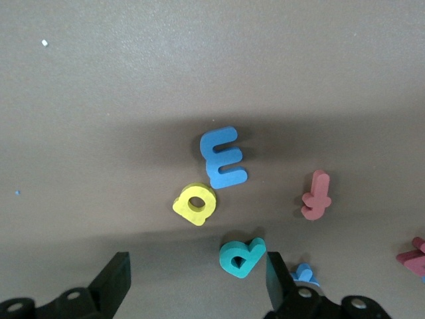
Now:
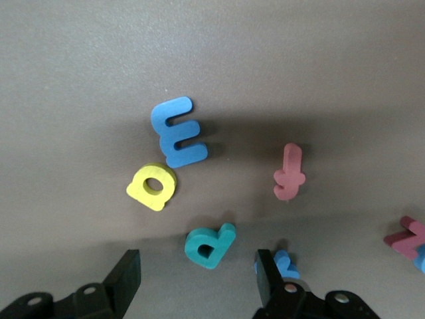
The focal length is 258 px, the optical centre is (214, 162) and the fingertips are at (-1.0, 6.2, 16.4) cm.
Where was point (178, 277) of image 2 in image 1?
[210, 284]
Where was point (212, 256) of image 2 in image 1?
[243, 266]
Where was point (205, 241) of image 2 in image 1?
[238, 253]
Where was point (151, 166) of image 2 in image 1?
[196, 186]
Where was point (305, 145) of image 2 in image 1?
[333, 172]
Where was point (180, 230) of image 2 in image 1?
[215, 242]
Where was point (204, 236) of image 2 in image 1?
[237, 249]
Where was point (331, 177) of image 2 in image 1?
[353, 201]
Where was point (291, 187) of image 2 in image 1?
[318, 209]
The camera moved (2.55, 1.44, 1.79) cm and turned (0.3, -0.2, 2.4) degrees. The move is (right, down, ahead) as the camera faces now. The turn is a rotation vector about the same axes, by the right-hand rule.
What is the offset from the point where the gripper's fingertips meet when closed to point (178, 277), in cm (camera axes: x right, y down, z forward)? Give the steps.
Match in image 1: (210, 284)
Lens distortion: small
Corrected for the turn = (210, 284) rotated by (-0.3, 0.2, -2.4) degrees = (216, 286)
Parallax in x = 216 - 178 = 38 px
Pixels from centre = 216 - 214 = 2 px
Depth = (focal length × move right - pixels from centre × move ahead) / parallax = (258 × 2.55 - 2 × 1.79) / 38 = (657.9 - 3.58) / 38 = 654.32 / 38 = 17.2 cm
Right of the camera = (x - centre x) × depth / focal length = (178 - 214) × 17.2 / 258 = -2.4 cm
Down from the camera = (y - centre y) × depth / focal length = (277 - 162) × 17.2 / 258 = 7.7 cm
Offset = (right, down, depth) - fingertips = (-2.4, 7.7, 17.2) - (-1.0, 6.2, 16.4) = (-1.4, 1.5, 0.8) cm
Between the fingers? maybe
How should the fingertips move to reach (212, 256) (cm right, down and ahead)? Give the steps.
Match in image 1: (243, 266)
Lens distortion: small
Corrected for the turn = (243, 266) rotated by (-0.3, 0.2, -2.4) degrees = (248, 266)
Parallax in x = 248 - 212 = 36 px
Pixels from centre = 248 - 214 = 34 px
Depth = (focal length × move right - pixels from centre × move ahead) / parallax = (258 × 2.55 - 34 × 1.79) / 36 = (657.9 - 60.86) / 36 = 597.04 / 36 = 16.6 cm
Right of the camera = (x - centre x) × depth / focal length = (212 - 214) × 16.6 / 258 = -0.1 cm
Down from the camera = (y - centre y) × depth / focal length = (256 - 162) × 16.6 / 258 = 6.0 cm
Offset = (right, down, depth) - fingertips = (-0.1, 6.0, 16.6) - (-1.0, 6.2, 16.4) = (0.9, -0.2, 0.2) cm
Between the fingers? yes
